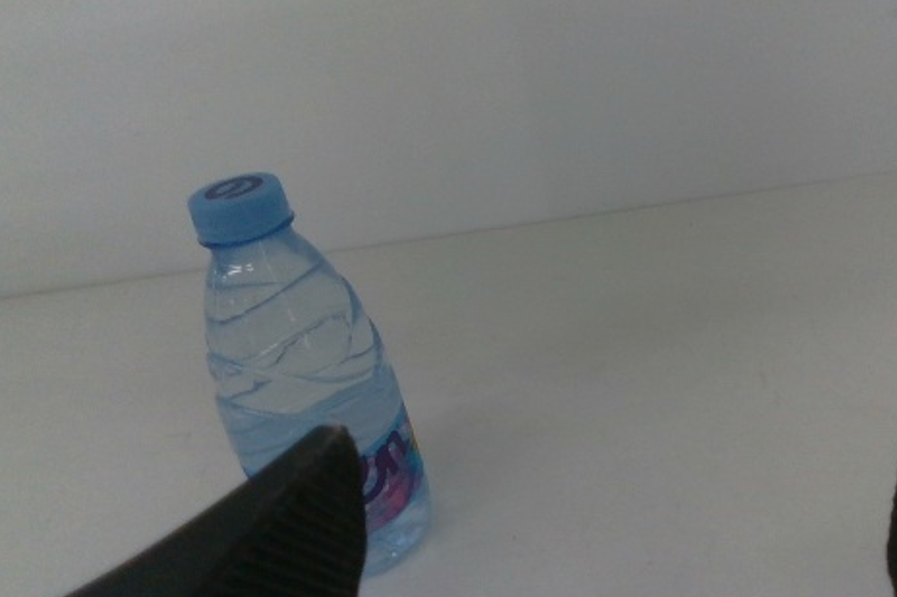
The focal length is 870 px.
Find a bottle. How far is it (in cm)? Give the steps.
Location: (300, 368)
Edges: (219, 407), (381, 345)
Apparent size = √((381 - 219)² + (407 - 345)²) = 173 px
Physical size ≈ 6.2 cm
Distance = focal length · physical size / apparent size = 870 · 6.2 / 173 = 31.2 cm
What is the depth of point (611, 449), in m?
0.401
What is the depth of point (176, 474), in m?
0.435
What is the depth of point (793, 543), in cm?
33.4
